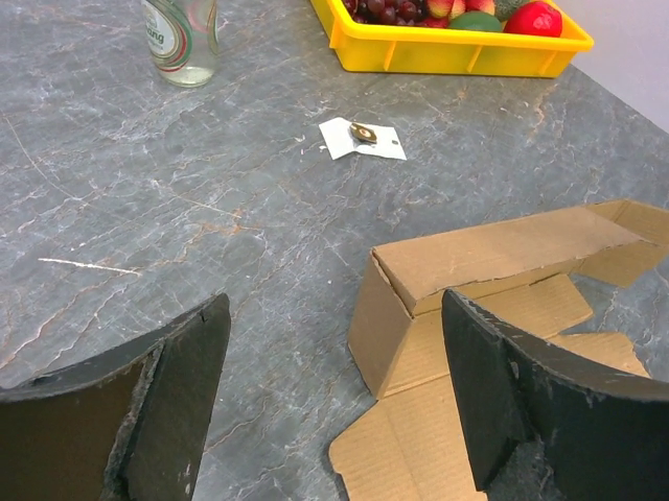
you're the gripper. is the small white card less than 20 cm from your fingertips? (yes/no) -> no
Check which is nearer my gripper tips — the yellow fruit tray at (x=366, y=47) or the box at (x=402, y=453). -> box
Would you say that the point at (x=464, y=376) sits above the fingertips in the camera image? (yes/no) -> no
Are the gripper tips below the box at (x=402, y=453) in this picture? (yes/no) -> no
